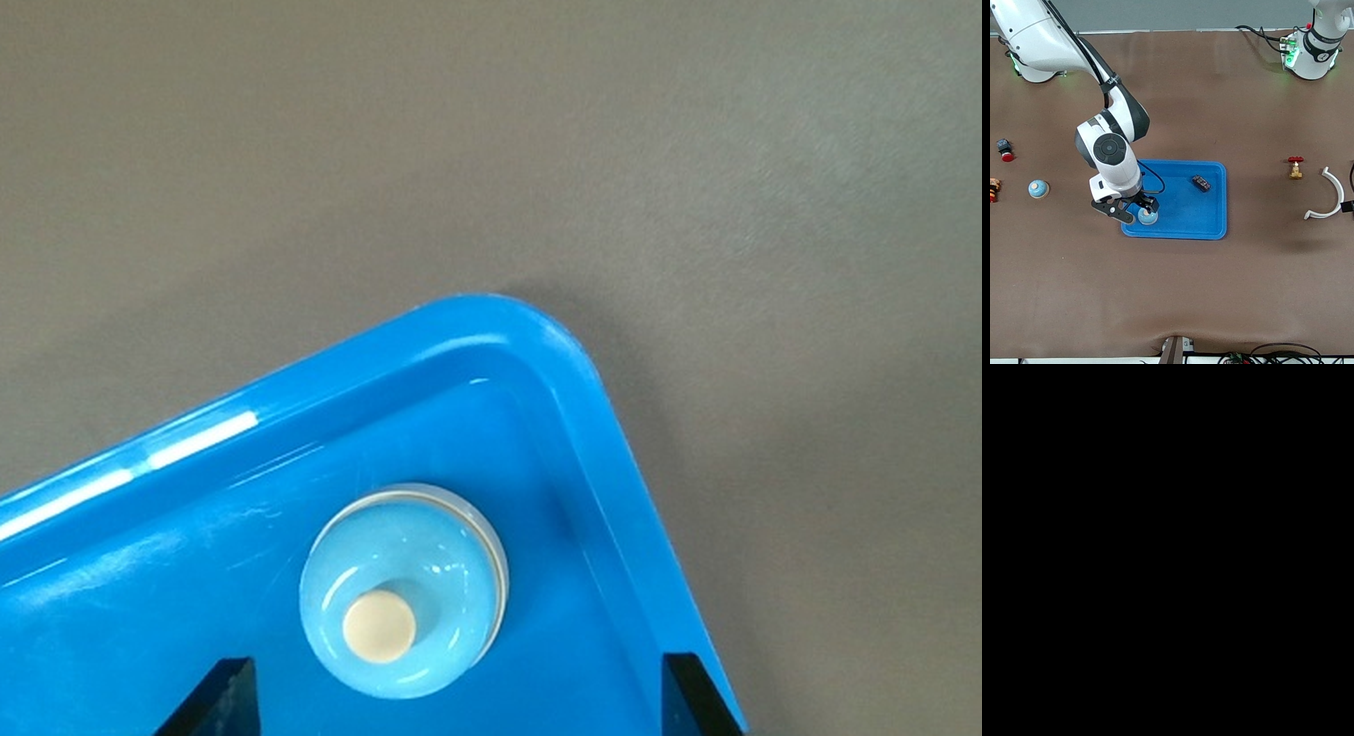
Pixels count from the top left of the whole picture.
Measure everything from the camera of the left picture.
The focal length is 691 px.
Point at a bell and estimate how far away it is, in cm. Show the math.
Location: (402, 589)
Opposite edges: (402, 485), (402, 700)
Span in pixels = 700 - 485 = 215 px
True span ≈ 6.1 cm
Distance from the camera = focal length × true span / span in pixels = 691 × 6.1 / 215 = 19.6 cm
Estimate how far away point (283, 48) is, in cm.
21.8
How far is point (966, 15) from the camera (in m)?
0.204
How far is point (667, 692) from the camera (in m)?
0.140
